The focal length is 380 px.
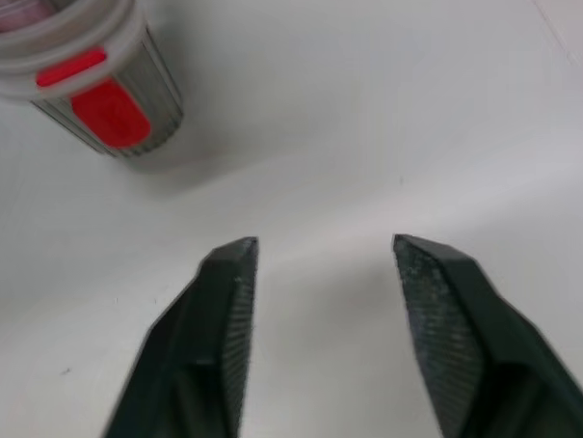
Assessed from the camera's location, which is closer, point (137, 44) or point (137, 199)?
point (137, 44)

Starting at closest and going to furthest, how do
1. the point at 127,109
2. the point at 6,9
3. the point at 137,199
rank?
the point at 6,9, the point at 127,109, the point at 137,199

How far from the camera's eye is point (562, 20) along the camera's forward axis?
180mm

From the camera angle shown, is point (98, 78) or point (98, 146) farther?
point (98, 146)

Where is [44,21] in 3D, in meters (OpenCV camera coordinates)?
(-0.061, -0.048, 0.092)

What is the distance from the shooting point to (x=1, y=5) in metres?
0.09

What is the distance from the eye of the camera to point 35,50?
3.75 inches

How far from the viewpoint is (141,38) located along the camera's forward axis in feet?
0.35

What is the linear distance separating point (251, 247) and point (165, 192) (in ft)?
0.24

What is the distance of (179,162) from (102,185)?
1.29 inches

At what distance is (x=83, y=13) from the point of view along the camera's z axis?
3.71 inches

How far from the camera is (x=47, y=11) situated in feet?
0.30

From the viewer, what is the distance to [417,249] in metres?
0.09

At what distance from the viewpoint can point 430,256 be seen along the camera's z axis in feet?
0.26

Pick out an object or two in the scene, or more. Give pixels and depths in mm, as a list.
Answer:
- red latch (111,114): 114 mm

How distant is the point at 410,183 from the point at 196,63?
108mm

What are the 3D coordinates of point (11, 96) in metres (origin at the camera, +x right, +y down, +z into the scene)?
(-0.074, -0.032, 0.099)
